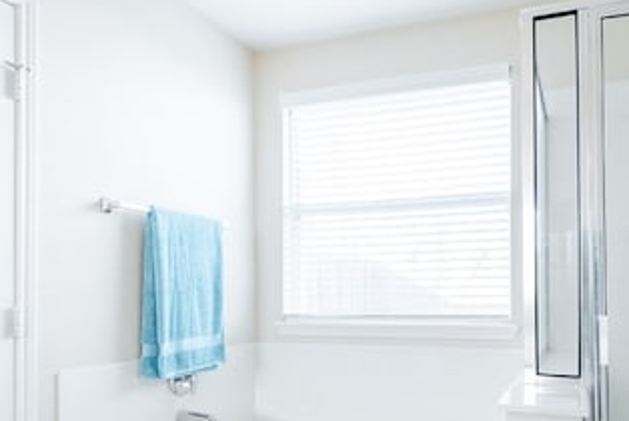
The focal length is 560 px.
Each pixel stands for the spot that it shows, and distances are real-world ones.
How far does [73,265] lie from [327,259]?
118cm

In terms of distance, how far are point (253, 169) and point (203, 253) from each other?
71cm

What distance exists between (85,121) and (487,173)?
5.35 feet

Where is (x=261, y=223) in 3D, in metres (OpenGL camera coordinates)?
(-0.26, -0.09, -3.13)

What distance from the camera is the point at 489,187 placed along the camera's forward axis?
2539 millimetres

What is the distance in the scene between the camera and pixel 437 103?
273cm

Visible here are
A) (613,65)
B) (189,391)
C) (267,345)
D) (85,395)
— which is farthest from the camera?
(267,345)

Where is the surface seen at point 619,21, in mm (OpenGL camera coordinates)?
(838, 520, -1471)

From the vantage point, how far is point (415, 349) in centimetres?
257

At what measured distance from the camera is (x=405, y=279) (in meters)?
2.68

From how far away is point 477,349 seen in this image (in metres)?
2.42

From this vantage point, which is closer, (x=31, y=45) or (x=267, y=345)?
(x=31, y=45)

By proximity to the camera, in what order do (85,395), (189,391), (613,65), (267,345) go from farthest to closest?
(267,345)
(189,391)
(85,395)
(613,65)

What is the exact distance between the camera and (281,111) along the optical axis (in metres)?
3.13

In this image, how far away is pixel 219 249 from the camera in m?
2.70

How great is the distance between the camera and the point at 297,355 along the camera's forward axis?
113 inches

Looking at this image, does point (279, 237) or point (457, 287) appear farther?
point (279, 237)

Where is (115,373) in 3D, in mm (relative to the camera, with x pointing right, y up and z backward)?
(-729, -628, -2226)

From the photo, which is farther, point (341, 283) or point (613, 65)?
point (341, 283)

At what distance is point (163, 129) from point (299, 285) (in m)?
0.99

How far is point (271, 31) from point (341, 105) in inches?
18.9

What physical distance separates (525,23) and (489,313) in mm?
1332

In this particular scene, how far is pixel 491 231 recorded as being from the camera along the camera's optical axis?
2.51 meters
